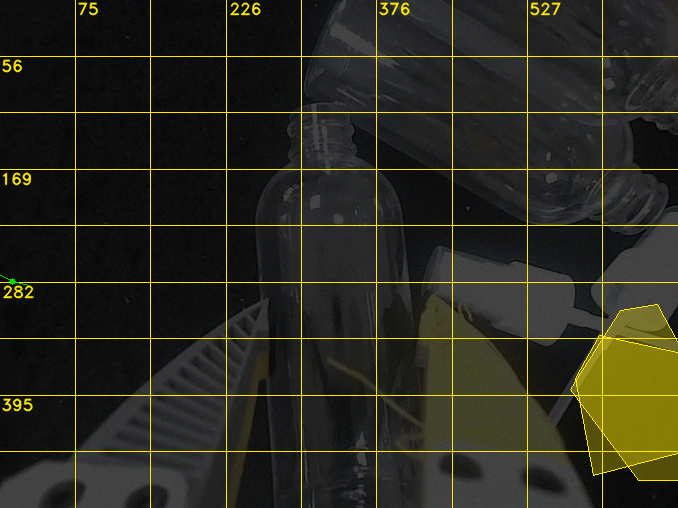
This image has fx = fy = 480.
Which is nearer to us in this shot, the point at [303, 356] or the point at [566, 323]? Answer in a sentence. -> Of the point at [566, 323] and the point at [303, 356], the one nearer the lens is the point at [303, 356].
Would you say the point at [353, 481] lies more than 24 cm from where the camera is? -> No.
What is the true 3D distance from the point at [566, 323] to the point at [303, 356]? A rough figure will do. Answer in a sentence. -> Between the point at [566, 323] and the point at [303, 356], the distance is 9 cm.
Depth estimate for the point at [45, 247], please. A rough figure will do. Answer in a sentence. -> In this image, the depth of the point at [45, 247] is roughly 16 cm.
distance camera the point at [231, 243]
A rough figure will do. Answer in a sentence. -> From where the picture was taken, the point at [231, 243] is about 16 cm away.
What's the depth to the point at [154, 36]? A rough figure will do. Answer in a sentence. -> From the viewpoint of this photo, the point at [154, 36] is 17 cm away.
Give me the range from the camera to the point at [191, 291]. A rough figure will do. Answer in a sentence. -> The z-distance from the camera to the point at [191, 291] is 16 cm.
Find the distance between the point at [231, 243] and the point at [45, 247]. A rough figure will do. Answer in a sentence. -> In the real scene, the point at [231, 243] and the point at [45, 247] are separated by 6 cm, point to point.
